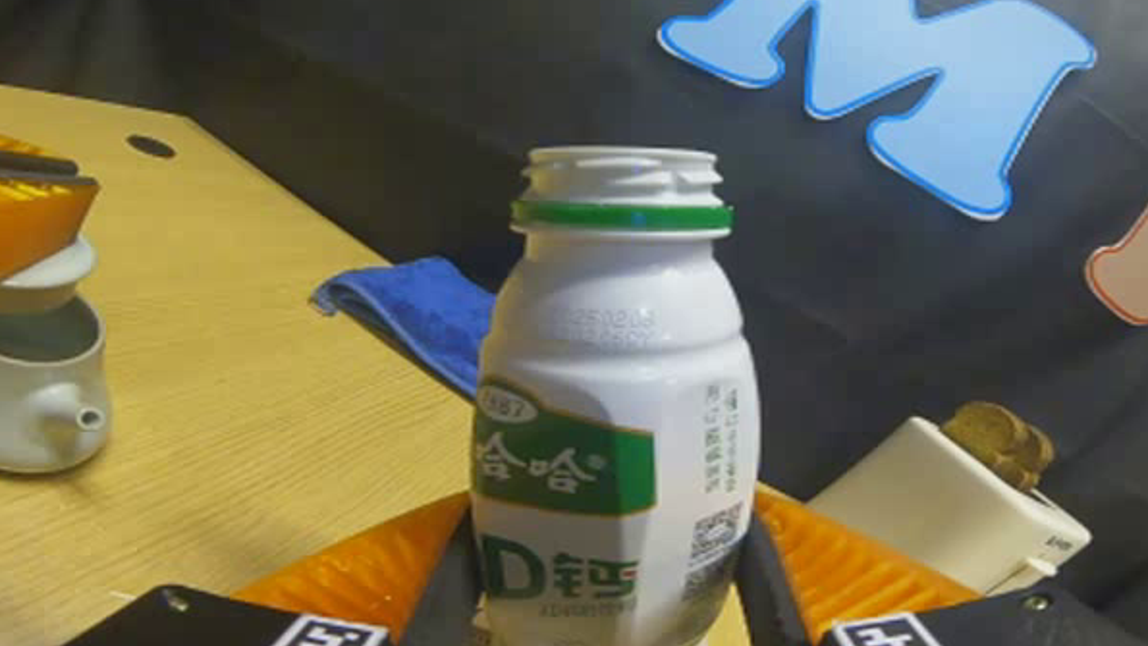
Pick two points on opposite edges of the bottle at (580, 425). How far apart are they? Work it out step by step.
Real span ≈ 5.2 cm
Edges: (476, 421), (757, 434)
Span in pixels = √((757 - 476)² + (434 - 421)²) = 281 px
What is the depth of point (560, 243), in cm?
10.1
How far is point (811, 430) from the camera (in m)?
0.54
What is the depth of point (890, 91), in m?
0.47
